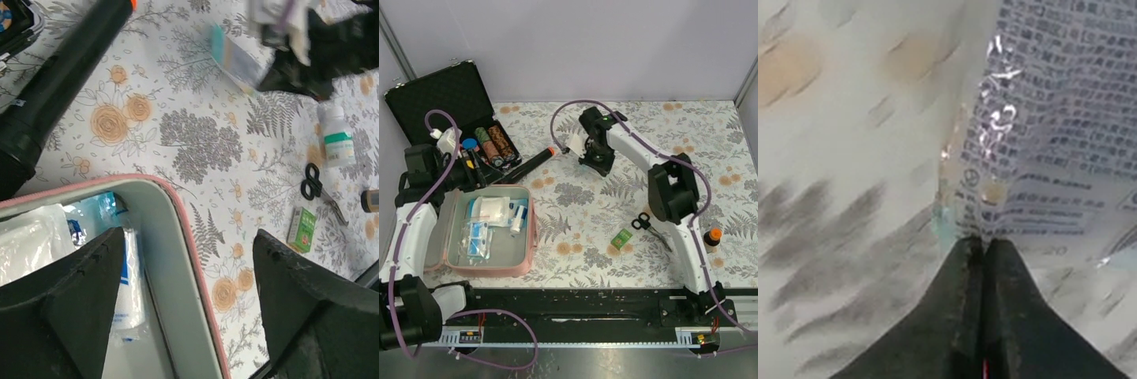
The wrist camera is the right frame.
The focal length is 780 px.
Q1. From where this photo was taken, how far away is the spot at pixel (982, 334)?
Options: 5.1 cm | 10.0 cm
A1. 10.0 cm

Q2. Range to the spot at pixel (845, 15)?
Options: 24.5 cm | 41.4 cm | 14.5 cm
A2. 14.5 cm

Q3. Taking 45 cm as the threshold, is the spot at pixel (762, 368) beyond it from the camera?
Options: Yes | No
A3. No

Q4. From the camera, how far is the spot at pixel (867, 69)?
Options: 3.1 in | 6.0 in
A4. 6.0 in

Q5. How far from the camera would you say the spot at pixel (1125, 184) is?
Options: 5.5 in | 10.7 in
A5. 5.5 in

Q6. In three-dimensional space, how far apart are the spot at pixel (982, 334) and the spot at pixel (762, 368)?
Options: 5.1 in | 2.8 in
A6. 5.1 in

